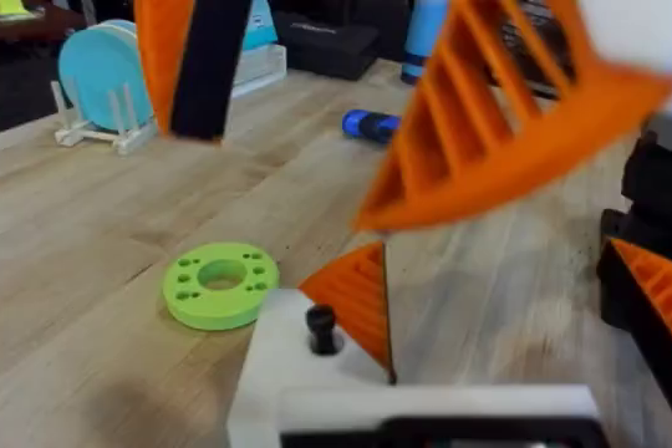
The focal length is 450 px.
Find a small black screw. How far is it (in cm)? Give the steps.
Position in the image: (320, 330)
Edges: (319, 303), (323, 354)
Apparent size = sqrt((323 - 319)^2 + (354 - 303)^2) = 51 px
Actual size ≈ 1.5 cm
Depth = focal length * actual size / apparent size = 450 * 1.5 / 51 = 13.2 cm
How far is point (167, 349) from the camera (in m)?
0.33
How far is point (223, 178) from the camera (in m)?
0.53
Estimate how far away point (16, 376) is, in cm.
30.2
